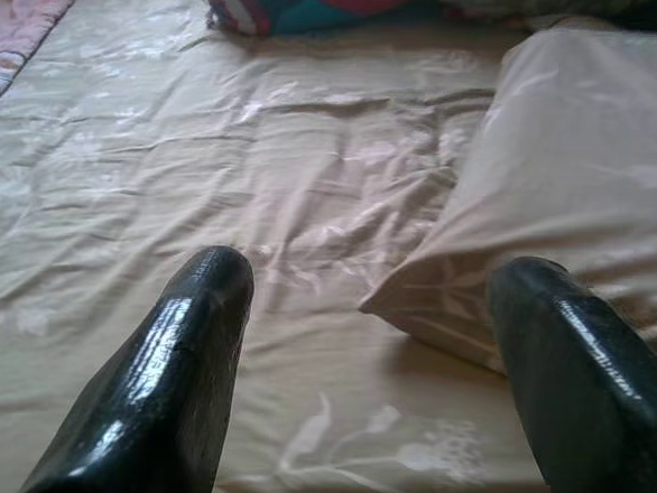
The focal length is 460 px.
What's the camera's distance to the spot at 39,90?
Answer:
approx. 78.2 centimetres
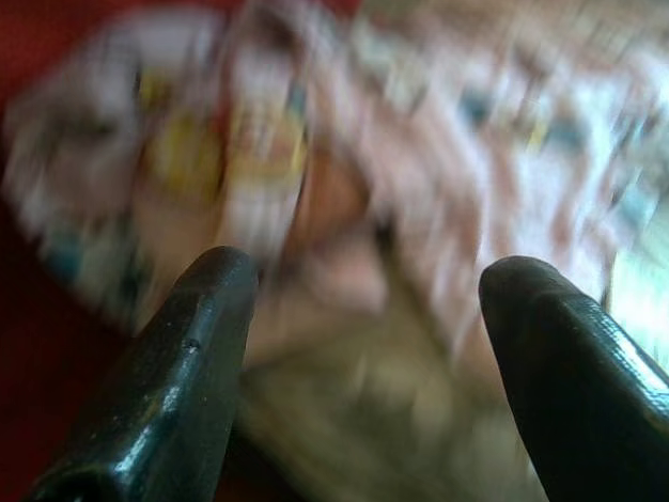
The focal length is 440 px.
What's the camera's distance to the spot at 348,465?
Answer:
approx. 38.6 centimetres
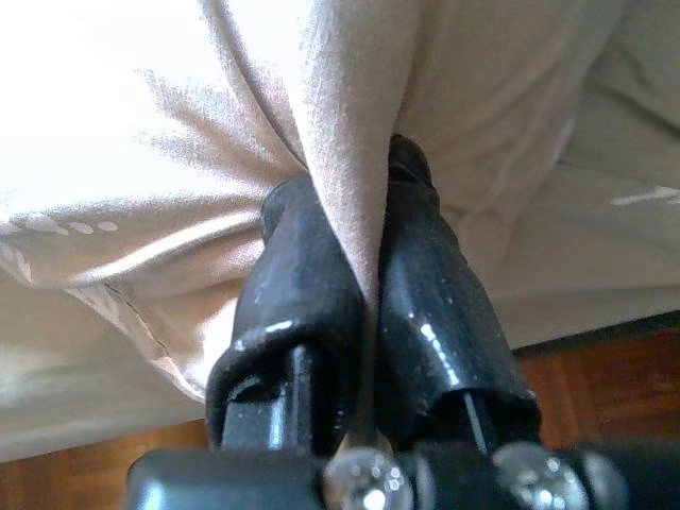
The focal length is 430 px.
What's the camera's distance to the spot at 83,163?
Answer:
approx. 9.7 centimetres
